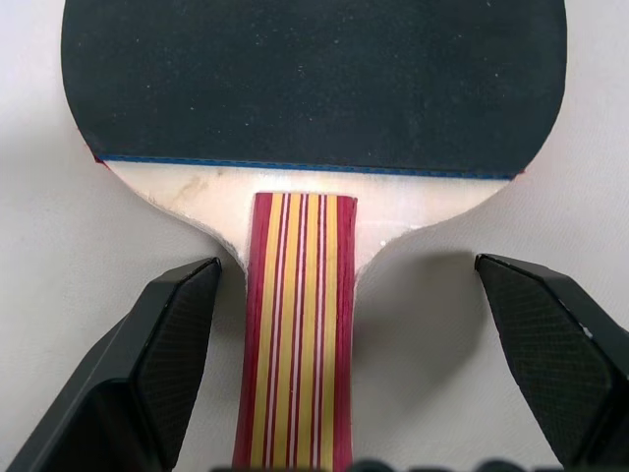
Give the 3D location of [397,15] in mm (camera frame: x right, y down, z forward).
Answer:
(23, -57, 99)

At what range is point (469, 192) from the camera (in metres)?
0.10

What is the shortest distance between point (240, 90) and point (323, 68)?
2.2 cm

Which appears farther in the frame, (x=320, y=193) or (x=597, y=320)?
(x=320, y=193)

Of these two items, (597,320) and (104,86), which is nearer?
(597,320)

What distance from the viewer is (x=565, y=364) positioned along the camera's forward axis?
0.07 m

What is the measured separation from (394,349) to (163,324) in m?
0.06

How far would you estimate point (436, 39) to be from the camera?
0.325 feet

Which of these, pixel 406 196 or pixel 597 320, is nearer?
pixel 597 320

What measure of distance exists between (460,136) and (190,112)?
0.222 feet

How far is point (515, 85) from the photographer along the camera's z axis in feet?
0.32

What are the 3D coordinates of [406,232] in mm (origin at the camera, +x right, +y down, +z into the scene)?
(24, -1, 94)

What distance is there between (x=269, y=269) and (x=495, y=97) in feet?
0.23

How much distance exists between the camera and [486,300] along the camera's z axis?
105 millimetres

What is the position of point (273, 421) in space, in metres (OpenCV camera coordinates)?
(-0.007, 0.037, 0.076)

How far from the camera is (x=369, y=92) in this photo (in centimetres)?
9.8

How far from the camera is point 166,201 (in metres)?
0.10

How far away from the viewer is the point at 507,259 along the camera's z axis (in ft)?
0.32

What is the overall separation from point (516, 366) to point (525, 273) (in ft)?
0.07

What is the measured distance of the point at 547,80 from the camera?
98 mm

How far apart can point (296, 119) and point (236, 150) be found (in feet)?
0.06
